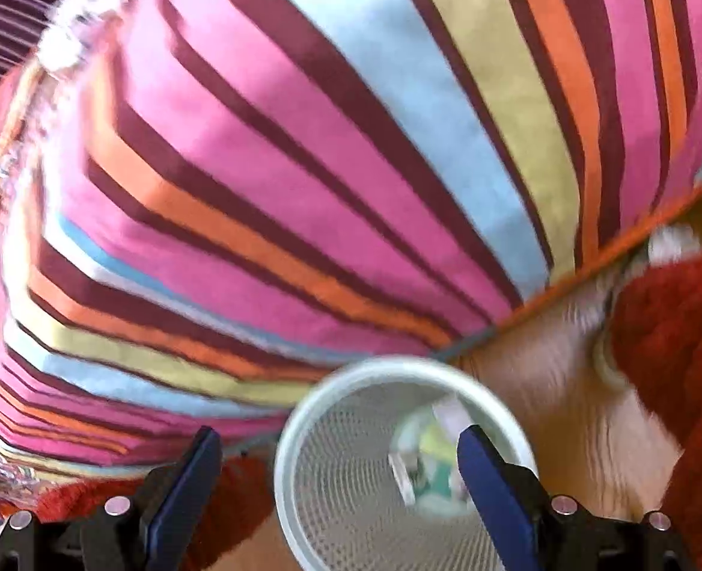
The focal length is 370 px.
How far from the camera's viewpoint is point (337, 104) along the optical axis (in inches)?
4.94

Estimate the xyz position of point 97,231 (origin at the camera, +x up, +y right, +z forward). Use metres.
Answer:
(0.028, -0.114, 0.138)

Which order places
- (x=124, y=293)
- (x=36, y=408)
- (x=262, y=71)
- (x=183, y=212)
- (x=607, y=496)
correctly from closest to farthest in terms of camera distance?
(x=262, y=71), (x=183, y=212), (x=124, y=293), (x=36, y=408), (x=607, y=496)

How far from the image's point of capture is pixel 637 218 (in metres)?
0.24

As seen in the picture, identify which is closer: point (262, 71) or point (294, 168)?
point (262, 71)

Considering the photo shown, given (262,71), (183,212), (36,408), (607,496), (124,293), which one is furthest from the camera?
(607,496)

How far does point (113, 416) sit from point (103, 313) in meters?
0.15

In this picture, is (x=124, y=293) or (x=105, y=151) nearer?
(x=105, y=151)

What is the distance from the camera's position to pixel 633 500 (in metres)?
0.32

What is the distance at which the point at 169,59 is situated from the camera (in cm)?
10.3

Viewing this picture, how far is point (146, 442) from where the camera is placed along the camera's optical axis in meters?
0.33

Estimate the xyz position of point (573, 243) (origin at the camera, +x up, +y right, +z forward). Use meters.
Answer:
(0.037, 0.169, 0.244)

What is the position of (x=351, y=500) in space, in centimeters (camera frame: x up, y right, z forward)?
(-25.7, 0.2, 38.9)

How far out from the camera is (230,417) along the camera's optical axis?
1.058ft

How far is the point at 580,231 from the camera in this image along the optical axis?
233 millimetres

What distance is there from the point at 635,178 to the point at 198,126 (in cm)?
26.5

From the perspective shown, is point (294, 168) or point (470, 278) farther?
point (470, 278)

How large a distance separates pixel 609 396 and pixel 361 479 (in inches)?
13.78

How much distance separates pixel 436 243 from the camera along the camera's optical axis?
0.667 feet

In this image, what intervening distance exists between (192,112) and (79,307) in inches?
5.03

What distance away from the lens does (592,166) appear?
17.7 centimetres

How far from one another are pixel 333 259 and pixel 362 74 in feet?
0.32

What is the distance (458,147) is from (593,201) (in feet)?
0.41
